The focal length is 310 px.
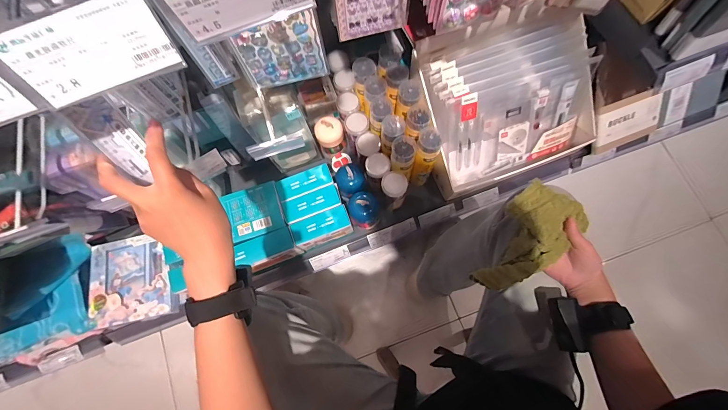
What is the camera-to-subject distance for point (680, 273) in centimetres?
92.8

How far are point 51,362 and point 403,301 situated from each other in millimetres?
825

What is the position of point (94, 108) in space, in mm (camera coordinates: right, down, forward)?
(-220, -79, 254)

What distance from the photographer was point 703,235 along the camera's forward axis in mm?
899

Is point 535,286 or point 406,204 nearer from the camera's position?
point 535,286

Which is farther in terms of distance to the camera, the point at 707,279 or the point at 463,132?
the point at 707,279

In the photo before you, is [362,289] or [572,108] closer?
[572,108]

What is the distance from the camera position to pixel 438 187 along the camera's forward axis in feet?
2.494

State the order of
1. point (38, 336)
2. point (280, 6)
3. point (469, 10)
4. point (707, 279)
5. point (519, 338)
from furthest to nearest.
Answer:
point (707, 279) > point (38, 336) > point (519, 338) > point (469, 10) > point (280, 6)

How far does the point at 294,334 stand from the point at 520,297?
35.7 centimetres

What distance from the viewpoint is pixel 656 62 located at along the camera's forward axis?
540mm

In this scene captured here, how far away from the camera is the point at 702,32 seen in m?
0.525

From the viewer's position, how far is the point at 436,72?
60.9cm

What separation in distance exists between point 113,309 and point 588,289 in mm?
870

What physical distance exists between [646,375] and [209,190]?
55.8 centimetres

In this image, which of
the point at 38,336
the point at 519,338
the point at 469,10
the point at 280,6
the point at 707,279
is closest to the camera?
the point at 280,6

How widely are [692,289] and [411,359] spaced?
0.878 metres

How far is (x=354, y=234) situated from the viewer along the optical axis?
736mm

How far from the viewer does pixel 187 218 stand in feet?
0.959

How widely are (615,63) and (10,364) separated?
4.606 feet

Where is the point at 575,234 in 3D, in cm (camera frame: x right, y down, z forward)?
(29.7, 4.1, 43.7)

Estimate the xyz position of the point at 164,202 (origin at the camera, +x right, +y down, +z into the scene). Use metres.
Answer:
(-0.181, -0.002, 0.282)

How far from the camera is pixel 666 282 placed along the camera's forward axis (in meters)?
0.951
